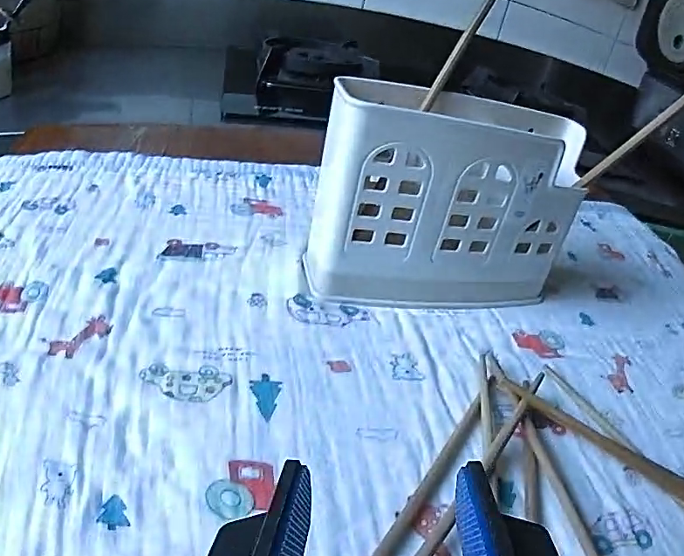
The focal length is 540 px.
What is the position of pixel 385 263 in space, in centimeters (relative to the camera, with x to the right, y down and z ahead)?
(2.9, -1.0, 36.7)

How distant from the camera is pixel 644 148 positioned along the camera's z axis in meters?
1.033

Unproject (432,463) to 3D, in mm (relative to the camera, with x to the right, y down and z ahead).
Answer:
(48, 98, 273)

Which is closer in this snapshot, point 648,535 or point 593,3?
point 648,535

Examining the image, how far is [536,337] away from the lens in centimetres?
38.3

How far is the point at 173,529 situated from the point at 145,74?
2.617ft

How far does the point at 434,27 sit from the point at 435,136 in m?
0.928

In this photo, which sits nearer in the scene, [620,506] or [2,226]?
[620,506]

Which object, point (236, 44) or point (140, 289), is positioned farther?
point (236, 44)

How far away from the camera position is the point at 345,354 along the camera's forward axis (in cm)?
33.2

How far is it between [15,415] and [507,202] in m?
0.331

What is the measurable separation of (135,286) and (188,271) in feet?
0.135

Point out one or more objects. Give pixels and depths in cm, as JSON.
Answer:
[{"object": "gas hob", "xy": [308, 65], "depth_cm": 84.9}, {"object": "rice cooker", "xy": [683, 39], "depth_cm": 102.7}, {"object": "steel counter", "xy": [99, 83], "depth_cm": 75.9}]

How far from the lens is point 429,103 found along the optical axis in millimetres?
356

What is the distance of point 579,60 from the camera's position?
1207mm

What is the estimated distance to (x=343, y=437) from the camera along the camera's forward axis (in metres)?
0.277

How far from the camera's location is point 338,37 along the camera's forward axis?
3.537 feet

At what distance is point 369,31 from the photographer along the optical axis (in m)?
1.084
